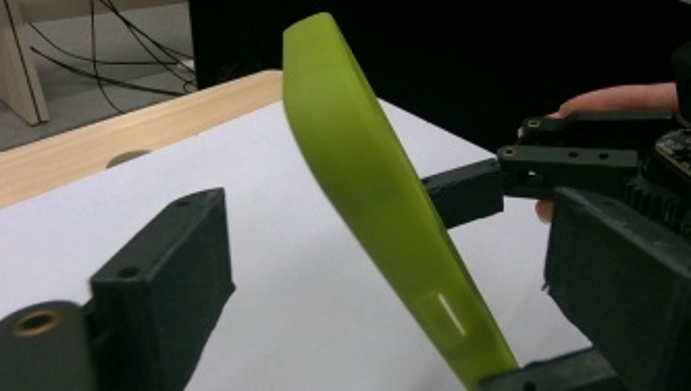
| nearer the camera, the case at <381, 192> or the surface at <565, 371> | case at <381, 192> |
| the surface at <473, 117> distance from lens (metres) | 1.07 |
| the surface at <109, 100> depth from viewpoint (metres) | 1.65 |
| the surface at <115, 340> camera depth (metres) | 0.07 |
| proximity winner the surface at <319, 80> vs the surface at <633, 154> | surface at <319, 80> |
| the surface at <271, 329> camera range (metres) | 0.26 |
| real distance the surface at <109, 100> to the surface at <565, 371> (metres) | 1.84 |
